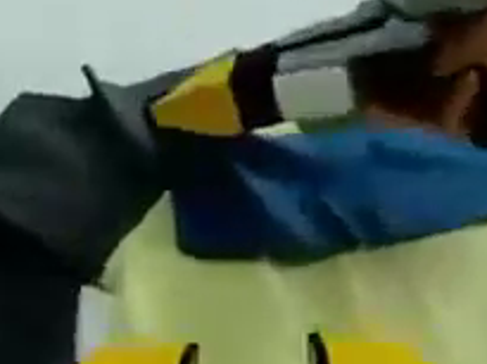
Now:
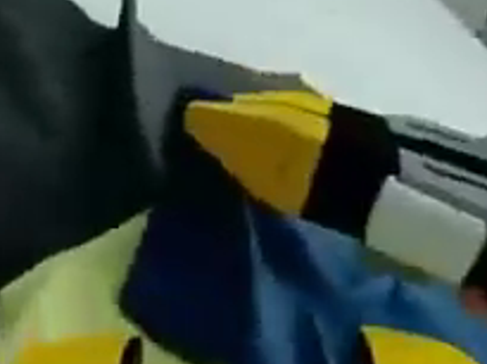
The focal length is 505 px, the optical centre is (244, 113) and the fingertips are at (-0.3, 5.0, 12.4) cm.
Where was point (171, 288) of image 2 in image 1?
[206, 221]
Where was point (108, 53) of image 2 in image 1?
[95, 110]
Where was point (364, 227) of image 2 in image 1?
[281, 112]
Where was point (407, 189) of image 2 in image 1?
[285, 76]
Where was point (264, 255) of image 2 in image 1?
[248, 168]
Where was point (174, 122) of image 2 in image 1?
[150, 123]
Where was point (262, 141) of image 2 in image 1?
[205, 97]
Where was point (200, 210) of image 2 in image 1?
[202, 166]
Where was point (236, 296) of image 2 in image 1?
[250, 205]
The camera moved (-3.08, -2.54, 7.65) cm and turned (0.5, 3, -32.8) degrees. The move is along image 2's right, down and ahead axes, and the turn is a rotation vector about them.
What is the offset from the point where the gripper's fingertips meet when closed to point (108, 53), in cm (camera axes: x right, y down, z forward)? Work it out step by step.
In image 1: (95, 110)
Lens distortion: too large to triangulate
Depth by eye: about 20.7 cm
Right of the camera: about -5.8 cm
Down from the camera: about -2.5 cm
Offset = (right, down, depth) - fingertips = (-5.8, -2.5, 20.7) - (-0.3, 5.0, 12.4) = (-5.5, -7.5, 8.3) cm
Between the fingers? no
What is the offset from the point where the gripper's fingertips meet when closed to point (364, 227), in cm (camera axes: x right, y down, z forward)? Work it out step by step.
In image 1: (281, 112)
Lens distortion: small
Corrected for the turn = (281, 112) rotated by (-0.5, -3, 32.8) degrees = (249, 129)
Shift in x = 249 - 364 = -115 px
Pixels from centre = 249 - 244 = 5 px
Depth = (focal length * move right - pixels from centre * move ahead) / shift = (505 * (-3.08) - 5 * 7.65) / (-115) = (-1555.4 - 38.25) / (-115) = -1593.65 / (-115) = 13.9 cm
Right of the camera = (x - centre x) * depth / focal length = (364 - 244) * 13.9 / 505 = 3.3 cm
Down from the camera = (y - centre y) * depth / focal length = (227 - 113) * 13.9 / 505 = 3.1 cm
Offset = (right, down, depth) - fingertips = (3.3, 3.1, 13.9) - (-0.3, 5.0, 12.4) = (3.6, -1.9, 1.5) cm
Between the fingers? no
